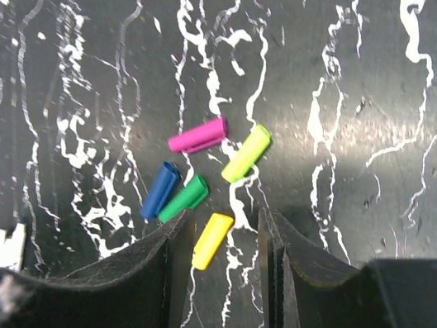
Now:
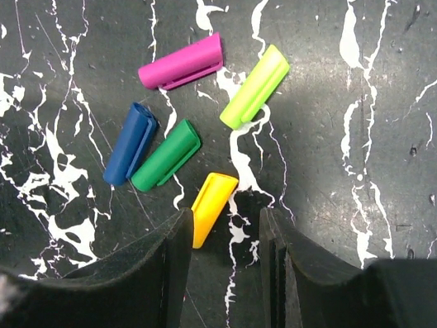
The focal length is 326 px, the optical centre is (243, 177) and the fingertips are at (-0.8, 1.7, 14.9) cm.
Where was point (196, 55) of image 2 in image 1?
[207, 131]
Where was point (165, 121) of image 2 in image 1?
[185, 175]
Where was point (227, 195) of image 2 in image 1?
[226, 230]
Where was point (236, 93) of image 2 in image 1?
[234, 157]
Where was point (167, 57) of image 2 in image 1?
[188, 132]
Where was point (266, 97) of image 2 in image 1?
[253, 160]
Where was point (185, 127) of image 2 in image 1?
[197, 180]
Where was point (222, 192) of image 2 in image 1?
[222, 228]
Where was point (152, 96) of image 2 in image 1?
[177, 157]
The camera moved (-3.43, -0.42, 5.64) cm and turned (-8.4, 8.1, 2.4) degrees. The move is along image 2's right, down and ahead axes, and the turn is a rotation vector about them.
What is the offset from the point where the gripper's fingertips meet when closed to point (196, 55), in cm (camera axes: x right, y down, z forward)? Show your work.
Match in image 1: (207, 131)
Lens distortion: small
Corrected for the turn = (207, 131) rotated by (8.4, -8.1, -2.4) degrees = (154, 81)
Parallax in x = 154 - 196 = -42 px
Pixels from centre = 154 - 243 = -89 px
Depth = (focal length * move right - pixels from centre * move ahead) / parallax = (326 * (-3.43) - (-89) * 5.64) / (-42) = (-1118.18 - (-501.96)) / (-42) = -616.22 / (-42) = 14.7 cm
Right of the camera = (x - centre x) * depth / focal length = (196 - 243) * 14.7 / 326 = -2.1 cm
Down from the camera = (y - centre y) * depth / focal length = (55 - 177) * 14.7 / 326 = -5.5 cm
Offset = (right, down, depth) - fingertips = (-2.1, -5.5, 14.7) - (-0.8, 1.7, 14.9) = (-1.3, -7.2, -0.2) cm
Would closing now pinch that exact spot? no
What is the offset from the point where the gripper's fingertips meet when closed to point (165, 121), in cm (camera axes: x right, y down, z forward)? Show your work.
Match in image 1: (185, 175)
Lens distortion: small
Corrected for the turn = (185, 175) rotated by (8.4, -8.1, -2.4) degrees = (134, 129)
Parallax in x = 134 - 165 = -31 px
Pixels from centre = 134 - 243 = -109 px
Depth = (focal length * move right - pixels from centre * move ahead) / parallax = (326 * (-3.43) - (-109) * 5.64) / (-31) = (-1118.18 - (-614.76)) / (-31) = -503.42 / (-31) = 16.2 cm
Right of the camera = (x - centre x) * depth / focal length = (165 - 243) * 16.2 / 326 = -3.9 cm
Down from the camera = (y - centre y) * depth / focal length = (121 - 177) * 16.2 / 326 = -2.8 cm
Offset = (right, down, depth) - fingertips = (-3.9, -2.8, 16.2) - (-0.8, 1.7, 14.9) = (-3.1, -4.5, 1.3) cm
Would closing now pinch that exact spot? no
